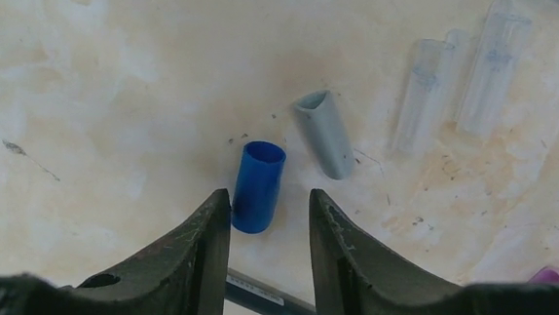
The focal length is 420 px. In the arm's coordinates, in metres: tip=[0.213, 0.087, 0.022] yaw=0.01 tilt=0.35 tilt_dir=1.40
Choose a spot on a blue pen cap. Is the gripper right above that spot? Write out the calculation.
Blue pen cap: pixel (261, 160)
Going straight down, the gripper lands at: (269, 197)
Gap right in the image ≈ -0.002 m
Gap up in the image ≈ 0.013 m
Image right, in the arm's axes = (cos(yaw), sin(yaw)) = (cos(0.01), sin(0.01)) = (1.000, 0.010)
Image up, in the arm's axes = (-sin(yaw), cos(yaw)) = (-0.010, 1.000)
Move = gap right × image right + gap up × image up = -0.002 × (1.000, 0.010) + 0.013 × (-0.010, 1.000) = (-0.002, 0.013) m
New position = tip + move = (0.213, 0.087) + (-0.002, 0.013) = (0.211, 0.100) m
Length of the move = √((-0.002)² + 0.013²) = 0.013 m
Lined up (within 0.02 m)? 0.013 < 0.02, so yes
